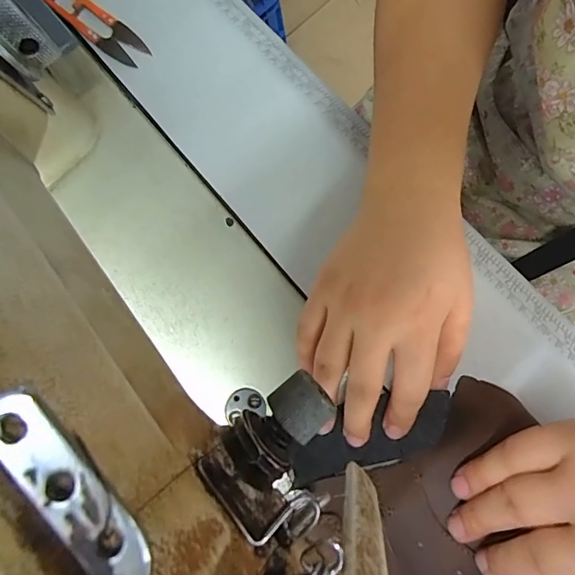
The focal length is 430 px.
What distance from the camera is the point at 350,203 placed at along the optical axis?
0.287m

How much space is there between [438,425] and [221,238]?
7.06 inches

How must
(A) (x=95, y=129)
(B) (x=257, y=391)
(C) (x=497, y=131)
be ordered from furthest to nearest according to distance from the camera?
(C) (x=497, y=131) > (A) (x=95, y=129) > (B) (x=257, y=391)

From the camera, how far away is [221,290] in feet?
0.966

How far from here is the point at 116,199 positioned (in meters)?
0.310

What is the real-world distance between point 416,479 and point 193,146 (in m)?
0.261

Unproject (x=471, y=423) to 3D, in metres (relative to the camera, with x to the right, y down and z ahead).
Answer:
(0.107, 0.077, 0.255)

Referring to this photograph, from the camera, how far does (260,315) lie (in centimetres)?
29.1

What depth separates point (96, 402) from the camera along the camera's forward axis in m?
0.093

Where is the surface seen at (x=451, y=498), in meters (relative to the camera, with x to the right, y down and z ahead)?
(0.093, 0.116, 0.254)

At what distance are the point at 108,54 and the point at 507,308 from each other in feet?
1.121

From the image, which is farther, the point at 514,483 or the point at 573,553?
the point at 514,483

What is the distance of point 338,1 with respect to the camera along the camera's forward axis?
1.036m

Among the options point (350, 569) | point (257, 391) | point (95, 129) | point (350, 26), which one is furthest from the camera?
point (350, 26)

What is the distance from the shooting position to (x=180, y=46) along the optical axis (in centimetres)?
31.3

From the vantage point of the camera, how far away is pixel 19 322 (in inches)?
3.47

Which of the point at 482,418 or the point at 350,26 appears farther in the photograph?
the point at 350,26

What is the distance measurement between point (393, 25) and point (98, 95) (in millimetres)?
220

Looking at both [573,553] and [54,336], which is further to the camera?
[573,553]

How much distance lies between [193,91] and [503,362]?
28.4cm

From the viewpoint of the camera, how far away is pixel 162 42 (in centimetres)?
31.6

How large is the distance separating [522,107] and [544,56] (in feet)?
0.554

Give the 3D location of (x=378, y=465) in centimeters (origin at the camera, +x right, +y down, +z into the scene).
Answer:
(5.4, 10.2, 26.7)
